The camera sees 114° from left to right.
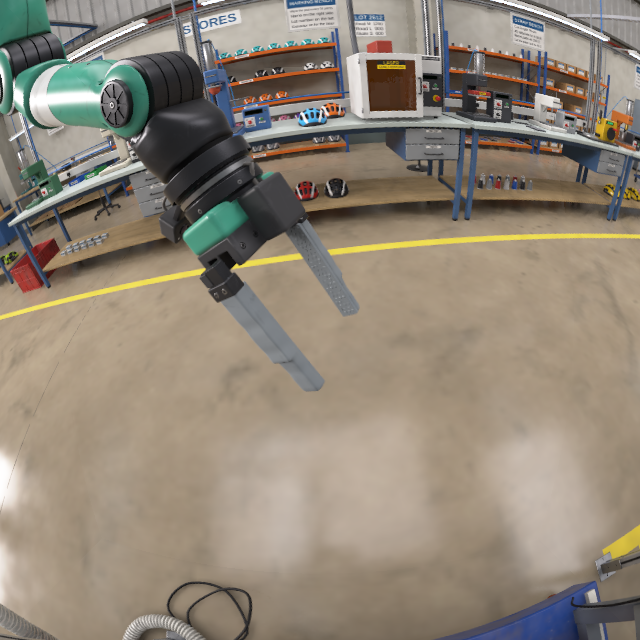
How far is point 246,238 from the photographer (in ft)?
0.65

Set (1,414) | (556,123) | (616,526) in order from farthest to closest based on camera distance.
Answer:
(556,123) → (1,414) → (616,526)

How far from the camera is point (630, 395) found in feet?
3.58

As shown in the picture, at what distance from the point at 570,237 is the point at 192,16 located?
12.438ft

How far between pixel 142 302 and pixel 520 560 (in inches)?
102.08

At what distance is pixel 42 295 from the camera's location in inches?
98.07

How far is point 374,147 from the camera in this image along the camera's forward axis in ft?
15.22

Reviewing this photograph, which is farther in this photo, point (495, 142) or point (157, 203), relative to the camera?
point (495, 142)

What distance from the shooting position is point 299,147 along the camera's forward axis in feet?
14.60

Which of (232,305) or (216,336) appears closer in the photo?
(232,305)

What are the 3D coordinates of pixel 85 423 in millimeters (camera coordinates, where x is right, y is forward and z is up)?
(-1262, 1358, -557)

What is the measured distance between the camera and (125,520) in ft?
3.25

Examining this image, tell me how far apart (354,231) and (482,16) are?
200.63 inches

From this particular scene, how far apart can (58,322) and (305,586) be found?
262.8 centimetres

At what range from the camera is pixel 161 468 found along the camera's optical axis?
3.863 feet

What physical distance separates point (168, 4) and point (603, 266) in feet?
20.87

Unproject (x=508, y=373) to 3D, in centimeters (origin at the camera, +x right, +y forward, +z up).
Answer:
(90.1, 135.0, -25.6)

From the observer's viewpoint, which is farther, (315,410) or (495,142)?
(495,142)

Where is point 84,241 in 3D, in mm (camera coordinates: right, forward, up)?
(-2476, 2700, 825)

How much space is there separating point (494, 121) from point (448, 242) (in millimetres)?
1166

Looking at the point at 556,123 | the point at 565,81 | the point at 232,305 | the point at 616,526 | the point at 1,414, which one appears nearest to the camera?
the point at 232,305

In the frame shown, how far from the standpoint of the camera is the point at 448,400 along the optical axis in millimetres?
1301

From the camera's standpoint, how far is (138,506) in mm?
1041
